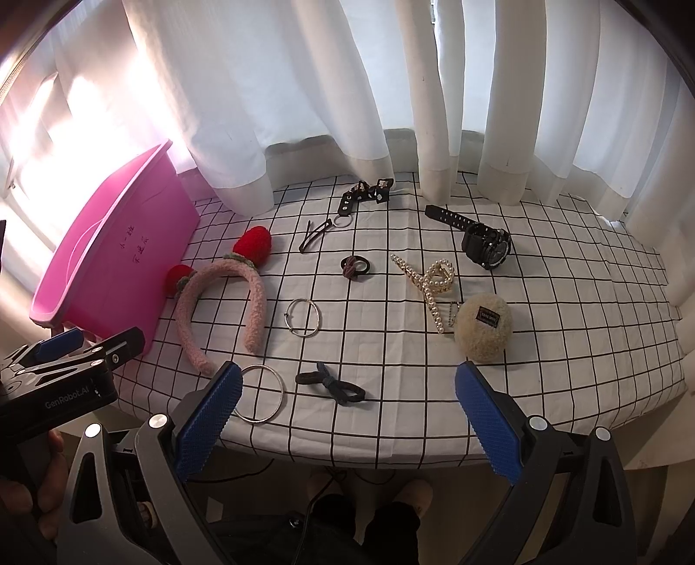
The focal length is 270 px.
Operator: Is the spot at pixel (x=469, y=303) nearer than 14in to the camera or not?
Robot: Yes
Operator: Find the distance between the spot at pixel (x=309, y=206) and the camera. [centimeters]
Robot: 43cm
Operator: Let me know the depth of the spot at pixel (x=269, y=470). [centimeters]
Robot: 89cm
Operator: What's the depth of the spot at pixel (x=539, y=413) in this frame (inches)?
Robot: 9in
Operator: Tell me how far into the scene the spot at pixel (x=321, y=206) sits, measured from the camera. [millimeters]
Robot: 423mm
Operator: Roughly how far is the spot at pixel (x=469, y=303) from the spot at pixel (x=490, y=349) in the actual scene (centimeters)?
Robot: 5cm
